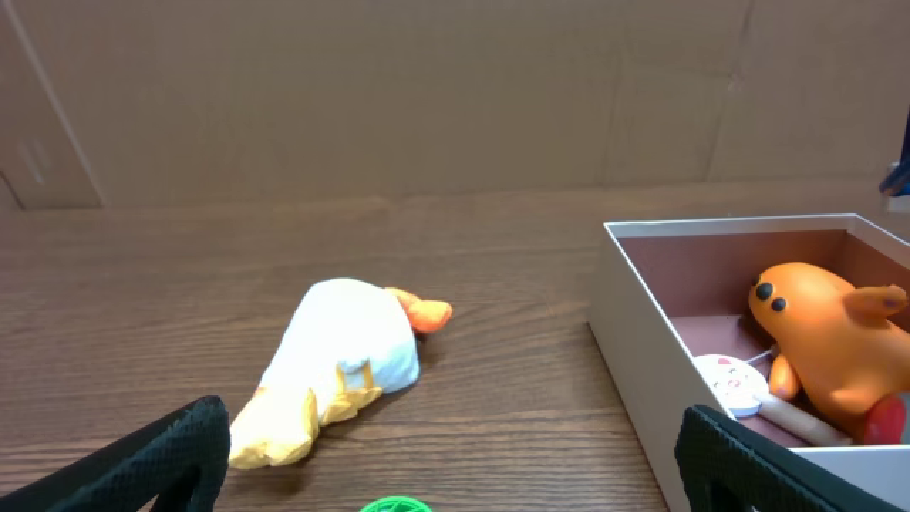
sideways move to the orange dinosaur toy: right 233 millimetres
